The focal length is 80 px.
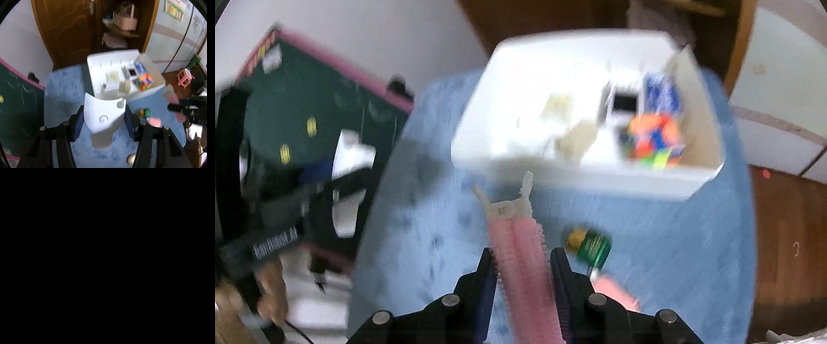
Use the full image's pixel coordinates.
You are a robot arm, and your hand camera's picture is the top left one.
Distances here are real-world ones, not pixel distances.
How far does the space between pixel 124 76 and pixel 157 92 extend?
0.640 feet

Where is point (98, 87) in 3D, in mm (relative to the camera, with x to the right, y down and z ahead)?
(-24, 17, 376)

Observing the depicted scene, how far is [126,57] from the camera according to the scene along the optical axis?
0.428 meters

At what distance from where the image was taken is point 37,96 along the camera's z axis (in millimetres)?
413

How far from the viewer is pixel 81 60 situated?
1.451 metres

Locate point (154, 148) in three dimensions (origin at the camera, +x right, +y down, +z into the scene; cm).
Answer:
(20.9, 26.6, 21.6)

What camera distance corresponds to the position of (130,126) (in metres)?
0.075

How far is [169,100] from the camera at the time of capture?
0.474ft

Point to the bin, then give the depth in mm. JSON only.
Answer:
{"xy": [97, 81], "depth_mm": 394}

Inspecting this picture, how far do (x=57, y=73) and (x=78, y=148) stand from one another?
0.392 meters

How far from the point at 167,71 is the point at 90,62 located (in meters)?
1.606

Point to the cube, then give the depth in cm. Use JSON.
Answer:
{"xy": [144, 81], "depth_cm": 33.1}

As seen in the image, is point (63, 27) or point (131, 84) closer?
point (131, 84)

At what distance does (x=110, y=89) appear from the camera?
0.370 metres

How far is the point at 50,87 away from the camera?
0.374 metres

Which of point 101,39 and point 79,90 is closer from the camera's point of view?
point 79,90

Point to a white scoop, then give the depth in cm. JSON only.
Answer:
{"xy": [104, 117], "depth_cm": 9.3}

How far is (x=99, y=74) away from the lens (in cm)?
41.9

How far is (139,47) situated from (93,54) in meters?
0.867

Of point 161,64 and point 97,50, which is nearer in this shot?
point 161,64
